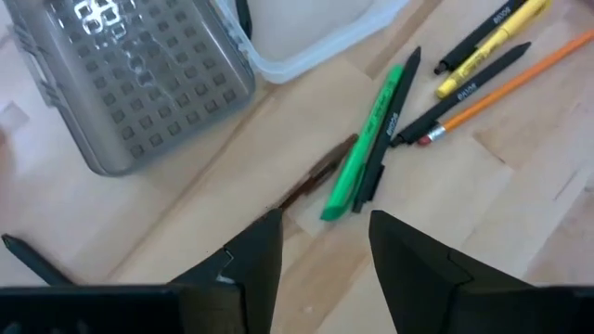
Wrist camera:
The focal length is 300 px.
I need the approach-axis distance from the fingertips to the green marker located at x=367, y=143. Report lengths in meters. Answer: That'd be 0.131 m.
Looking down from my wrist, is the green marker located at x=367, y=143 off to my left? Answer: no
